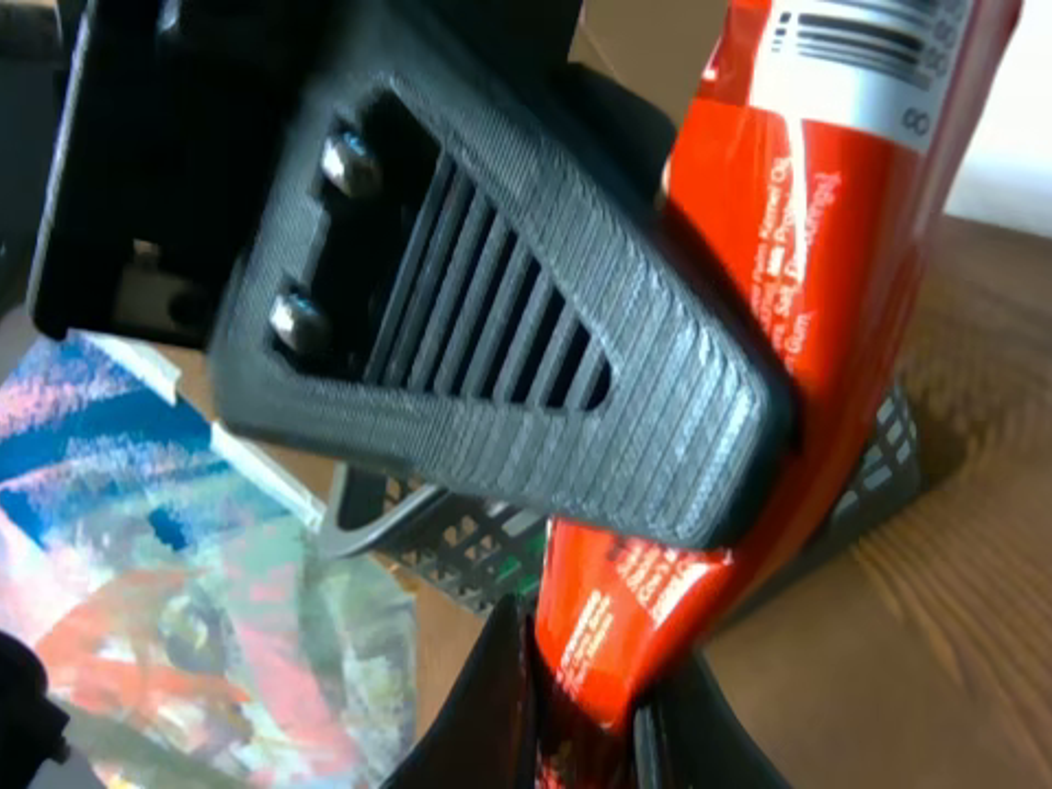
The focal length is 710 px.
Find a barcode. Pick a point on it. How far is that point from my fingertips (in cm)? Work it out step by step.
Where the fingertips would meet: pixel (570, 652), depth: about 9.5 cm
Barcode: pixel (888, 36), depth: about 5.4 cm
Forward = object depth - fingertip depth = 5.4 - 9.5 = -4.1 cm
Right of the fingertips: about 2.4 cm
Down from the fingertips: about -6.2 cm
Distance = sqrt(forward^2 + right^2 + down^2) = sqrt((-4.1)^2 + 2.4^2 + (-6.2)^2) = 7.8 cm
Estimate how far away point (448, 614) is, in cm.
85.8
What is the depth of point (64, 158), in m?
0.095
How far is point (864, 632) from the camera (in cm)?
50.5
